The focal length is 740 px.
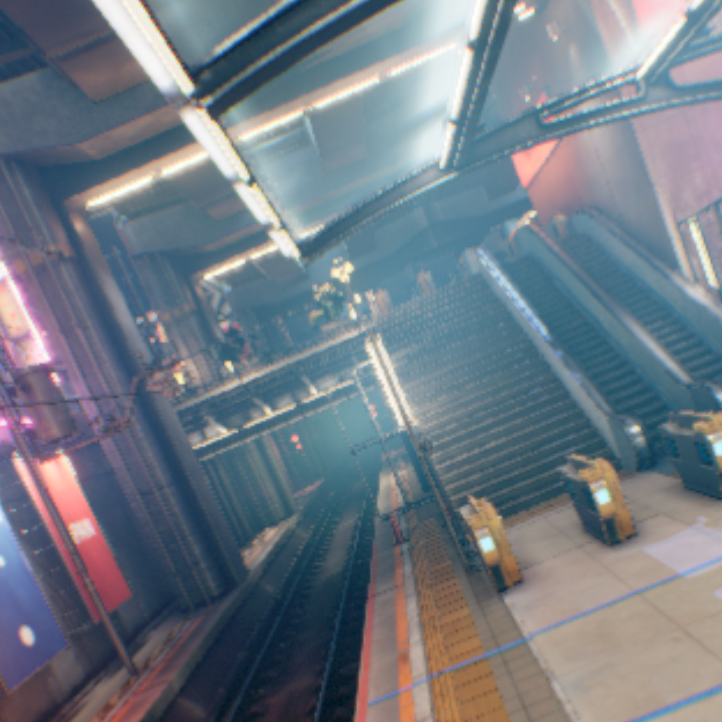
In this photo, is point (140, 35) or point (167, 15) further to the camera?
point (167, 15)

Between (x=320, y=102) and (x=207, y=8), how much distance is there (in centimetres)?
385

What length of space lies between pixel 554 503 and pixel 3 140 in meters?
17.6

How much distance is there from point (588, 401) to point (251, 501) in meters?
22.2

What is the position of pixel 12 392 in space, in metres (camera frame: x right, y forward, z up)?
(-7.55, 16.82, -0.87)

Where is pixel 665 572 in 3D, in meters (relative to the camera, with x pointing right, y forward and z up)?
(4.16, 9.50, -2.91)

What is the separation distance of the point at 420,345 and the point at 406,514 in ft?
17.4

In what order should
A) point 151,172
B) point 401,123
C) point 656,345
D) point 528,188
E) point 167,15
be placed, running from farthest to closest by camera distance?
point 401,123, point 528,188, point 151,172, point 167,15, point 656,345

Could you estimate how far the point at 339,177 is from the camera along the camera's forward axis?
118ft

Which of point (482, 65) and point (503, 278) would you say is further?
point (503, 278)

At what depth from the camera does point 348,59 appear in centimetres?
2336

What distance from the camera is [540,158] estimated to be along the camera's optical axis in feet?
95.9

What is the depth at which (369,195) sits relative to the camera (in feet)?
122

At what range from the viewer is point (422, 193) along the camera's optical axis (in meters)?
13.6

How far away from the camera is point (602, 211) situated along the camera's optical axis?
25269 mm

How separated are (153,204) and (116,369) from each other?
48.3ft

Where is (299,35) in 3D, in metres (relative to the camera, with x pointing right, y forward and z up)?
(-0.46, 6.56, 2.48)

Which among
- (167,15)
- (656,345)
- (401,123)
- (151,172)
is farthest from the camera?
(401,123)

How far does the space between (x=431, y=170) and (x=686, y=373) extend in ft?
26.7

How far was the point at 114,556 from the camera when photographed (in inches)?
788

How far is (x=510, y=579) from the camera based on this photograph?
38.1 feet

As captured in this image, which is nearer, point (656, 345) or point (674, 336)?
point (656, 345)

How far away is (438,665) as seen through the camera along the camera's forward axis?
31.5 ft
